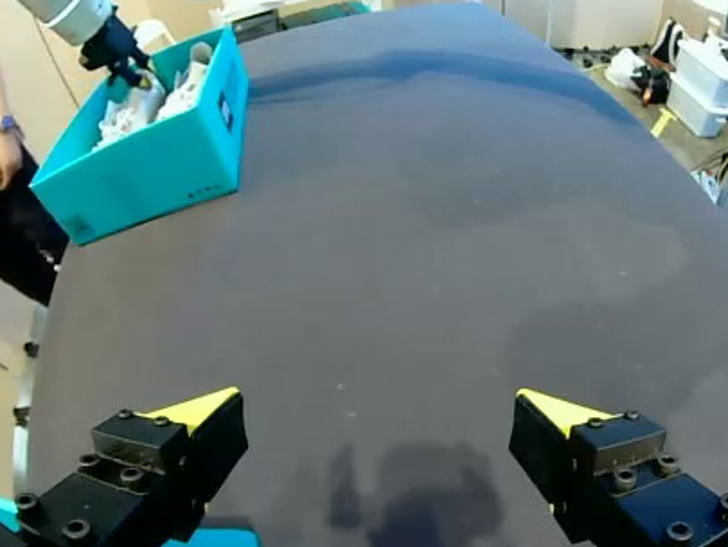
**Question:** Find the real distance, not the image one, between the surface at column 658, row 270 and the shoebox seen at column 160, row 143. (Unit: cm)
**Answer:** Approx. 59.7 cm.

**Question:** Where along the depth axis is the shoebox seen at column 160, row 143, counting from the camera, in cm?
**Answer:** Approx. 39.7 cm.

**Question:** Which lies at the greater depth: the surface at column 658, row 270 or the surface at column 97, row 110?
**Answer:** The surface at column 97, row 110.

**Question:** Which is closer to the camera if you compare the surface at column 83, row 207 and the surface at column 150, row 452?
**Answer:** The surface at column 150, row 452.

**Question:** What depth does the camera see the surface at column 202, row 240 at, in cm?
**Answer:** Approx. 44.9 cm.

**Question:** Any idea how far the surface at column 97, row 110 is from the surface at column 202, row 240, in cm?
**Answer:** Approx. 43.6 cm.

